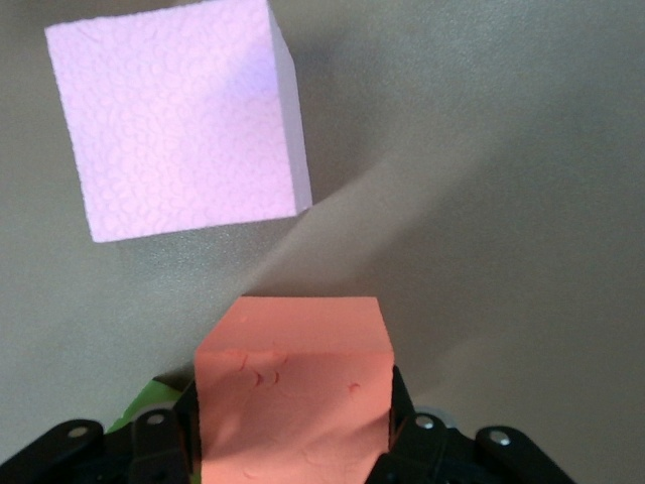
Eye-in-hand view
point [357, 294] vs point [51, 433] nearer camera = Point [51, 433]
